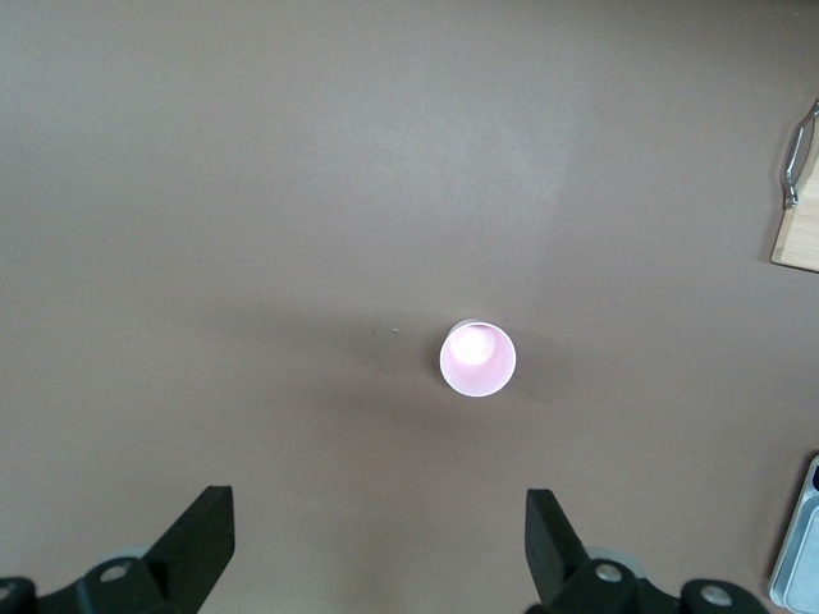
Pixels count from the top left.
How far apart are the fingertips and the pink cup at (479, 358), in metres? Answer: 0.428 metres
